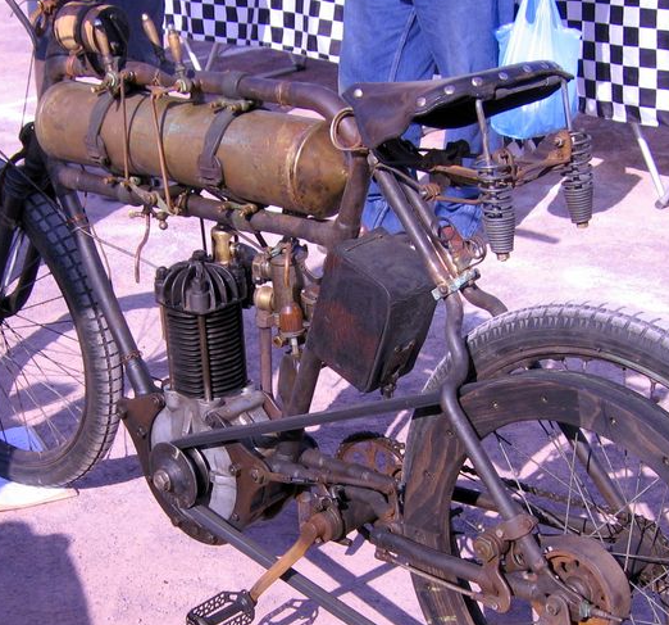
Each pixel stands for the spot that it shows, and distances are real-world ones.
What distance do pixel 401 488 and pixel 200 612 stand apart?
0.61 meters

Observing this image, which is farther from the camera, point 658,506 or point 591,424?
point 658,506

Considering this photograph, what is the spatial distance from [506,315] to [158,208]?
924 mm

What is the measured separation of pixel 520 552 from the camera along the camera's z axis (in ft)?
7.23

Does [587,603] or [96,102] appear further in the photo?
[96,102]

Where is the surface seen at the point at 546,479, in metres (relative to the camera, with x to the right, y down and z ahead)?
(0.60, 0.47, 3.41)

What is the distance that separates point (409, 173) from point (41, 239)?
45.1 inches

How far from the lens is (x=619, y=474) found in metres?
3.35

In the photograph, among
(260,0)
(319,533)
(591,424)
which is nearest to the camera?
(591,424)

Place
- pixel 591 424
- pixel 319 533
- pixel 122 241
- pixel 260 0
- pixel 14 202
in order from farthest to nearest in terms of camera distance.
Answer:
pixel 260 0, pixel 122 241, pixel 14 202, pixel 319 533, pixel 591 424

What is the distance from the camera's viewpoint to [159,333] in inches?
171

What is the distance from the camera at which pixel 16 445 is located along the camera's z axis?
3633 millimetres

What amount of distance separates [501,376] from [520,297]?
2264 mm

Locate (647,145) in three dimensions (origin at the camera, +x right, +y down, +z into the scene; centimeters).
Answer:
(140, -75, 540)

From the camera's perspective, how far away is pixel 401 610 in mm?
2977

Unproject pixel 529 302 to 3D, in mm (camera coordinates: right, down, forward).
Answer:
(722, -38, 4458)

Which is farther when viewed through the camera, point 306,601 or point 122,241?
point 122,241

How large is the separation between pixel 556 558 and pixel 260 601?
104 cm

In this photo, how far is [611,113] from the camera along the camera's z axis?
5.34 meters

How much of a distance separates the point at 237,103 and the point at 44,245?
780 millimetres

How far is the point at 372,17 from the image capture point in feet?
14.7

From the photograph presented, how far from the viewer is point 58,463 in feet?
11.0

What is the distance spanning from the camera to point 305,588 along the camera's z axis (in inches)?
103
